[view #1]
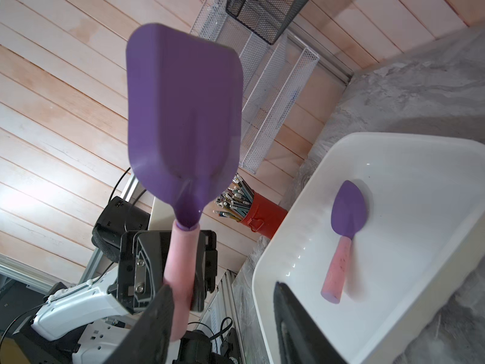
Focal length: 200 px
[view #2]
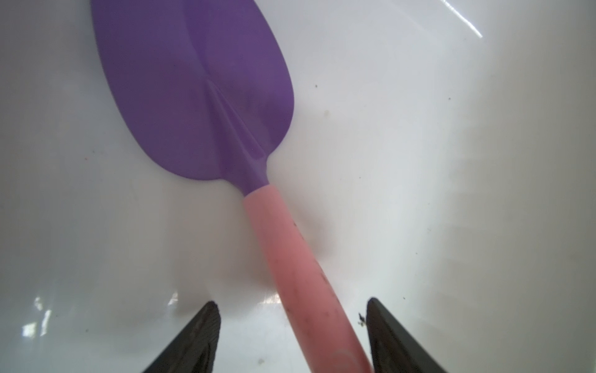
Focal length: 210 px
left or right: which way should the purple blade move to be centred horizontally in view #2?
right
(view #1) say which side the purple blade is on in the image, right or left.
right
